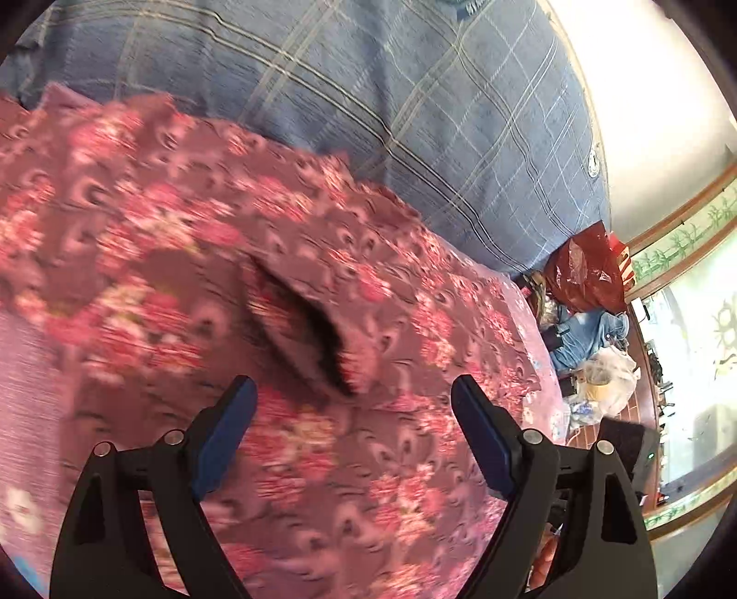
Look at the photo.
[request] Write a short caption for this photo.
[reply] Gripper above rumpled floral fabric
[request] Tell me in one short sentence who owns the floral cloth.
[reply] I can't tell who owns the floral cloth from the photo.
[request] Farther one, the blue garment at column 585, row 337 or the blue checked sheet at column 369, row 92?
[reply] the blue garment
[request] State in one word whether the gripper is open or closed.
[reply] Open
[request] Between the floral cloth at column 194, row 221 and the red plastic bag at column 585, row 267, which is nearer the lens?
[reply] the floral cloth
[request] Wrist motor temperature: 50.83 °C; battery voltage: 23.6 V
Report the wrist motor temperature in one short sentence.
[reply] The wrist motor temperature is 50.83 °C.
